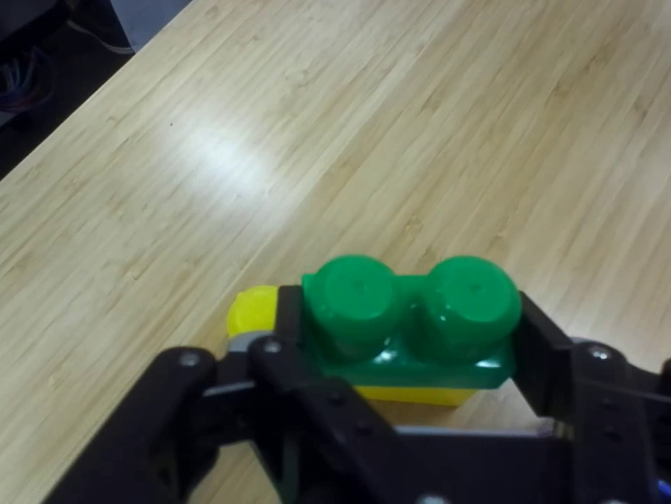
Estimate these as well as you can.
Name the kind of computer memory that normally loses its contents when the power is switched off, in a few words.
RAM, or volatile memory
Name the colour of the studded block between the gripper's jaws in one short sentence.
The block is green.
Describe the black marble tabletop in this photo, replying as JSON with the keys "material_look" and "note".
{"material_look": "light wood grain", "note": "The tabletop is not black marble; it looks like pale wood."}
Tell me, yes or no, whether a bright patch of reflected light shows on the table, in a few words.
Yes, there is one.
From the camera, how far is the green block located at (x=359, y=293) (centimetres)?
Around 13.5 centimetres.
